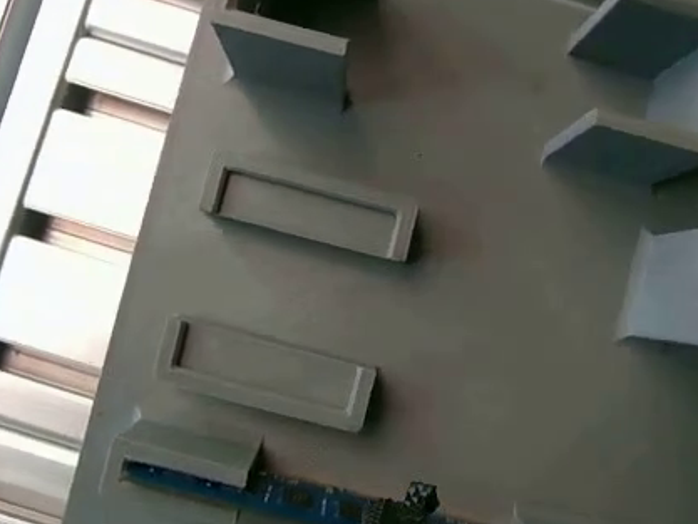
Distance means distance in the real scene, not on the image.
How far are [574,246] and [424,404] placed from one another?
6.3 cm

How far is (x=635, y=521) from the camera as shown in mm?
191

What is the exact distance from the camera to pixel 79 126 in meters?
0.20

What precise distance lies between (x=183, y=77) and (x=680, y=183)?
0.490 feet

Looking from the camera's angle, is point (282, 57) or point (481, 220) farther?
point (481, 220)

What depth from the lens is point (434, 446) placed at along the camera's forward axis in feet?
0.62

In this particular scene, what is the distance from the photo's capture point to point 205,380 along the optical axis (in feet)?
0.58

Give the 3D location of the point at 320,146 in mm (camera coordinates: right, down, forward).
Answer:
(-8, -33, 192)

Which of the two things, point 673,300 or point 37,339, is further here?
point 37,339

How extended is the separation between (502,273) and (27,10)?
0.16 meters

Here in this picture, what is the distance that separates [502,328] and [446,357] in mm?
18

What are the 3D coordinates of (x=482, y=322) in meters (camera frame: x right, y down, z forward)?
(0.039, 0.017, 0.191)

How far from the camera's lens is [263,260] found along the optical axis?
0.623 feet

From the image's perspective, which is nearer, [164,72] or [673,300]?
[673,300]

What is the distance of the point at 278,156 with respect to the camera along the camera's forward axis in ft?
0.63

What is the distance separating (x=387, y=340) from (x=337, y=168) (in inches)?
2.03

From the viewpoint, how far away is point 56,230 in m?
0.20

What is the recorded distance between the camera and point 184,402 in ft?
0.62

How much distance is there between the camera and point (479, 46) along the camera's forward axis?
0.19 m

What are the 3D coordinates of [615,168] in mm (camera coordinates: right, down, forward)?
(74, -26, 184)

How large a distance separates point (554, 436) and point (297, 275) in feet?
0.29
